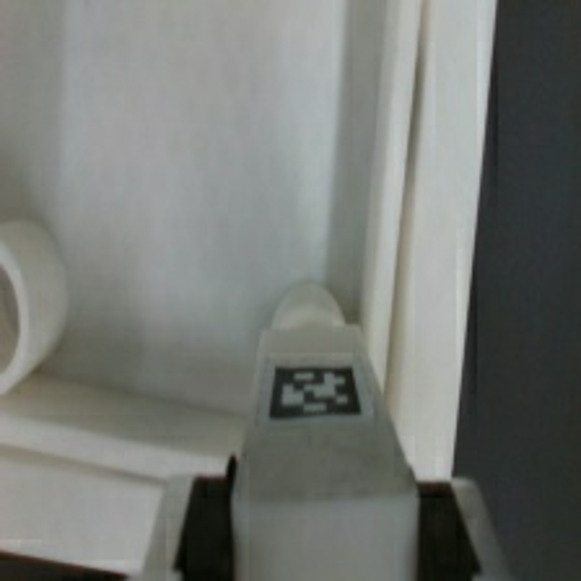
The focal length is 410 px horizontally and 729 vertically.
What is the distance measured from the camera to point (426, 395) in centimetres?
13.7

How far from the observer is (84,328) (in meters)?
0.160

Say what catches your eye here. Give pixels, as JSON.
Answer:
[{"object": "leg", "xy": [317, 416]}]

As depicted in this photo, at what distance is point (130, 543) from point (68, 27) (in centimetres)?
10.9

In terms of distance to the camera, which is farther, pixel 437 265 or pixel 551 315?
pixel 551 315

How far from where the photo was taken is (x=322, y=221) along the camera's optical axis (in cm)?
15.8

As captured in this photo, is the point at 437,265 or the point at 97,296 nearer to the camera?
the point at 437,265

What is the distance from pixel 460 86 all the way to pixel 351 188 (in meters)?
0.043

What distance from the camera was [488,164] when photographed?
159 millimetres

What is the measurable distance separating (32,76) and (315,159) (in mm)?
109

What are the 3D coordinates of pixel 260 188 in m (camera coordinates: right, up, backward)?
(-0.013, 0.021, -0.157)

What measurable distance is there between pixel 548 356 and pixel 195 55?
154mm

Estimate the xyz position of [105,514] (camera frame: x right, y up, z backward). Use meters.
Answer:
(-0.065, -0.044, -0.140)

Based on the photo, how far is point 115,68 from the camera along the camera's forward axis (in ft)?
0.506

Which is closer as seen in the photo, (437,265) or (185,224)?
(437,265)

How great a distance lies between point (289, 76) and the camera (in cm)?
15.4

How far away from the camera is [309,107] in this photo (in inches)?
6.10

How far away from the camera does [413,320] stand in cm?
13.5
